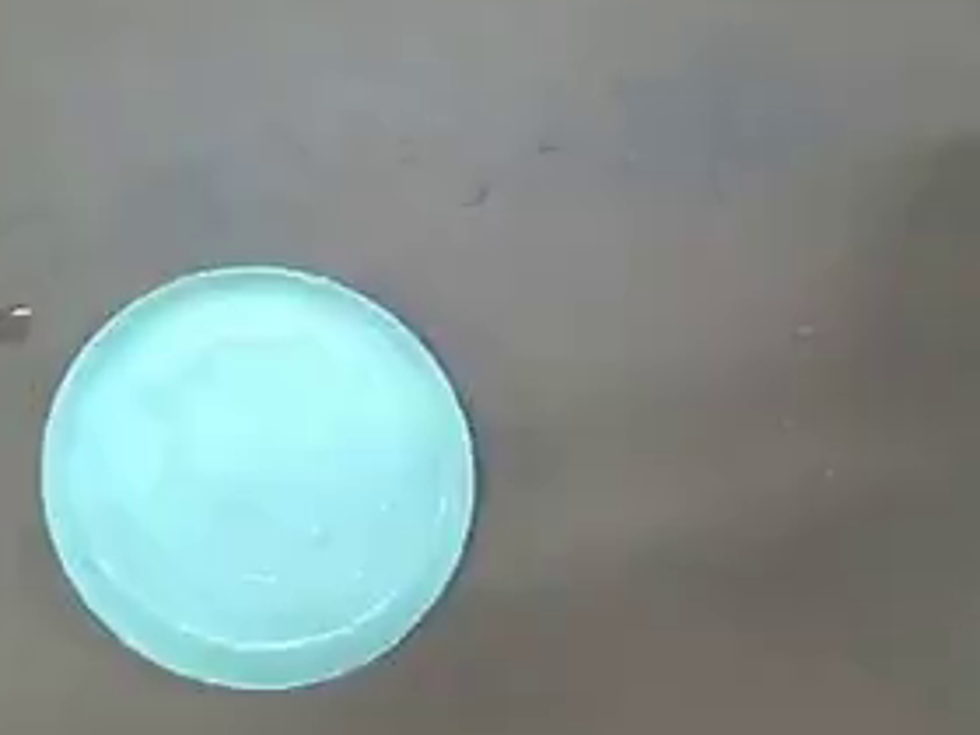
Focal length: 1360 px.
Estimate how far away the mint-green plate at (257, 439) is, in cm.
58.1
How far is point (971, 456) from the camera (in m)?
0.616
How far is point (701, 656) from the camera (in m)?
0.626
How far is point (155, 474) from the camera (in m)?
0.593
